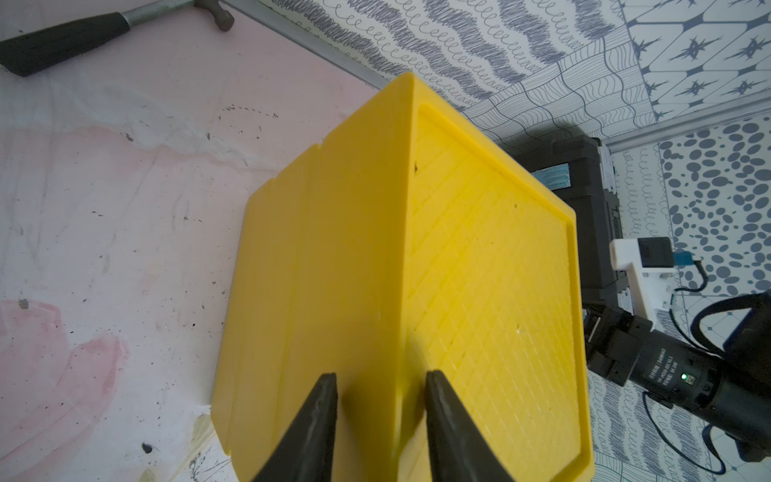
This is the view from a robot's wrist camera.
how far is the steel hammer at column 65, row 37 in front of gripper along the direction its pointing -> 0.172 m.
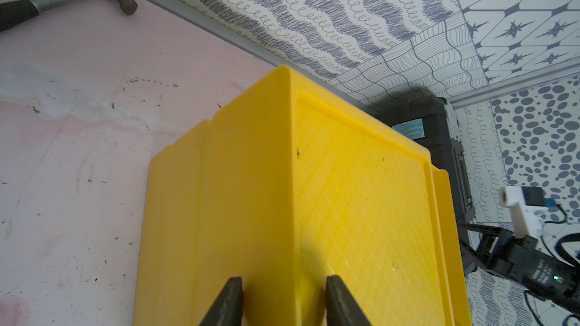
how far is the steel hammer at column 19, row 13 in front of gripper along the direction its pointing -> 0.170 m.
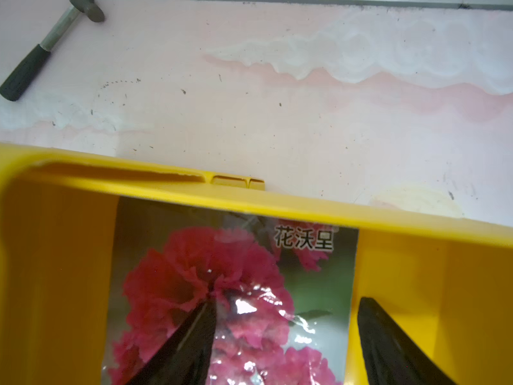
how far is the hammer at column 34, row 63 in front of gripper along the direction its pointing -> 0.248 m.
